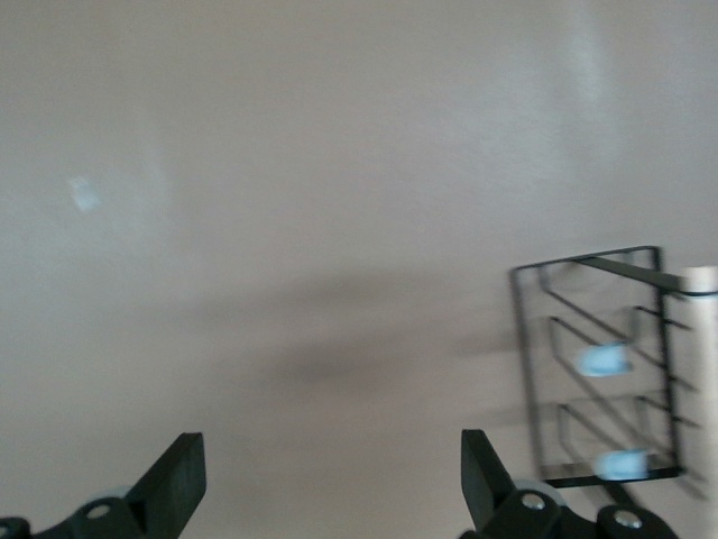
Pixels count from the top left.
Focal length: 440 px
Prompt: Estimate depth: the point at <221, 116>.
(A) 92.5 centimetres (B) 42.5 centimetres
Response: (B)

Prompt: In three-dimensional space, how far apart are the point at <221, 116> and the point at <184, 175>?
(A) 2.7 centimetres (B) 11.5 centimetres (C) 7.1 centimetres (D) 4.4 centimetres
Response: (C)

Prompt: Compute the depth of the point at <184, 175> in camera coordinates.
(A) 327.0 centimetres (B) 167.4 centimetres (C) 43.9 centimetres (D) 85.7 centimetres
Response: (C)

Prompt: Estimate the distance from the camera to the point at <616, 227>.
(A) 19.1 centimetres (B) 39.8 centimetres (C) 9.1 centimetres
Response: (B)

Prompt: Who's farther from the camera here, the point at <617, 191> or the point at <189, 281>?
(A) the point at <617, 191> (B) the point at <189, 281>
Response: (B)

